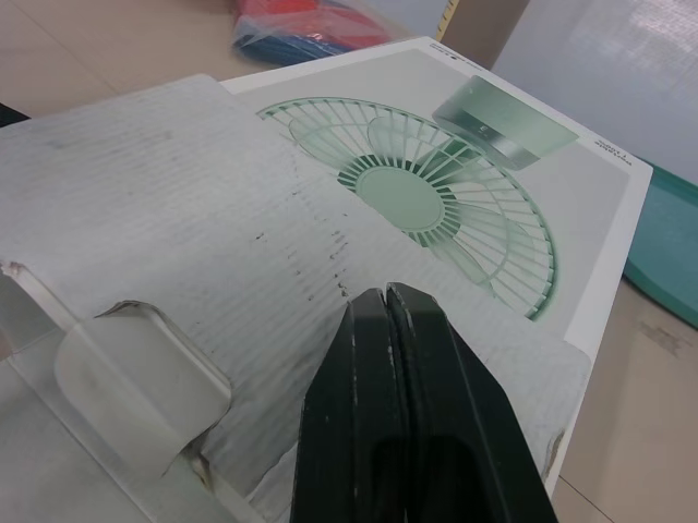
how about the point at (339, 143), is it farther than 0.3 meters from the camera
No

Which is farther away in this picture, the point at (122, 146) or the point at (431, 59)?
The point at (431, 59)

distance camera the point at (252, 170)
About 0.120 meters

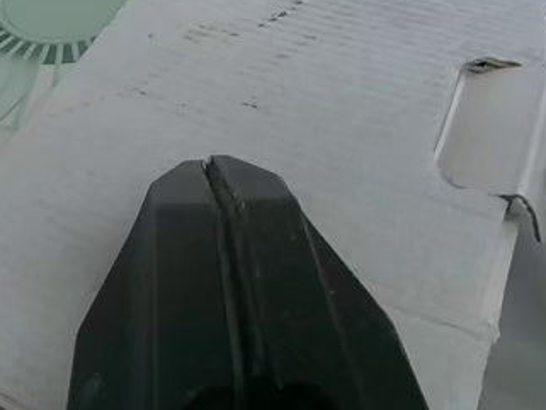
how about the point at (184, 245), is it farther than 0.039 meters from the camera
Yes

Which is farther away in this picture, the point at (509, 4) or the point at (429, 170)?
The point at (509, 4)

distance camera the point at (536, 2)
About 0.133 meters

